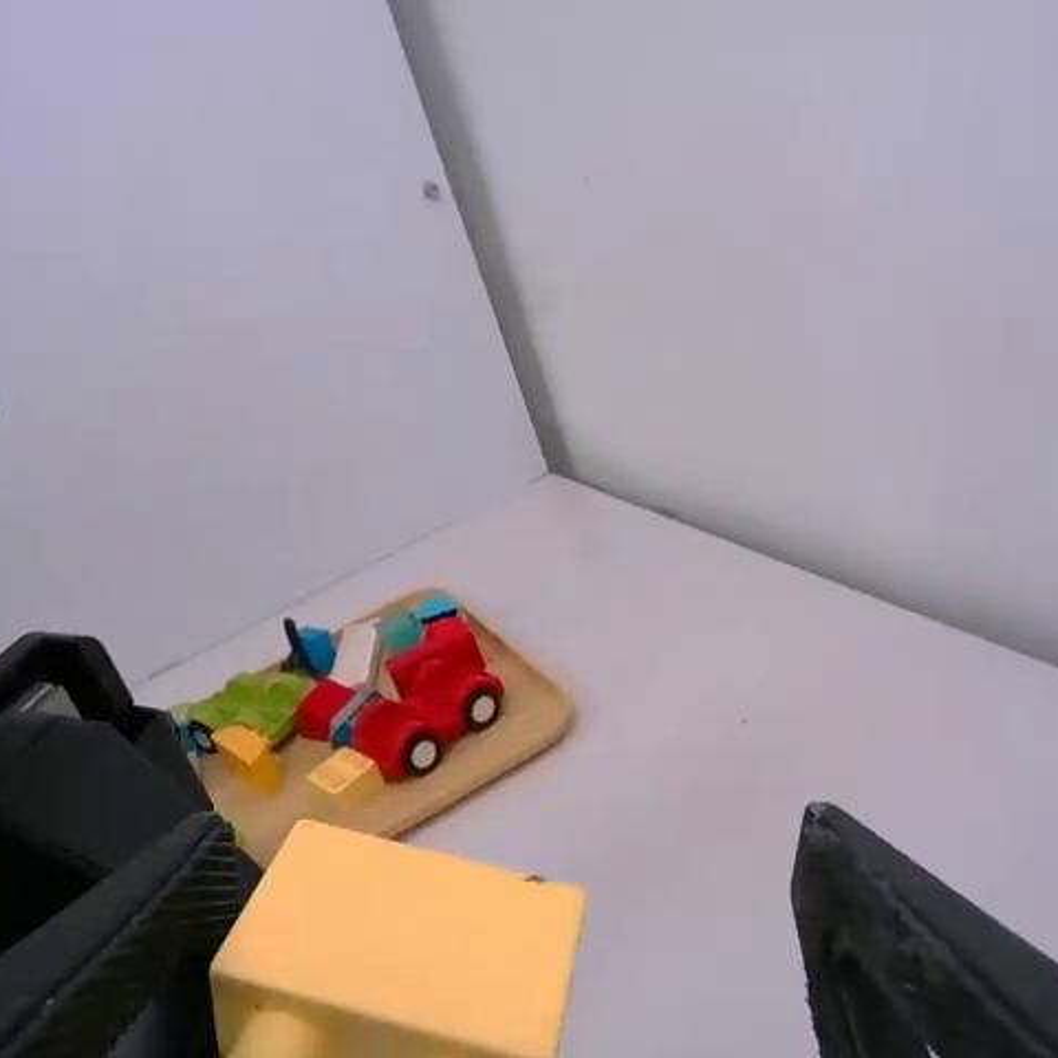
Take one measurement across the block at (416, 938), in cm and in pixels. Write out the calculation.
True size ≈ 3.4 cm
Endpoints: (225, 938), (580, 938)
Size in the image = 580 − 225 = 355 px
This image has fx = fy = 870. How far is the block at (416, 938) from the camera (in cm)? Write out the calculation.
Depth = focal length × true size ÷ size in the image = 870 × 3.4 ÷ 355 = 8.3 cm
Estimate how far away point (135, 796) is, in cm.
12.4
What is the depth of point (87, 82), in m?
0.65
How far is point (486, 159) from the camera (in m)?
0.77
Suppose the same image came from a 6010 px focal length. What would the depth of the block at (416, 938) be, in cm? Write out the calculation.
Depth = focal length × true size ÷ size in the image = 6010 × 3.4 ÷ 355 = 57.6 cm
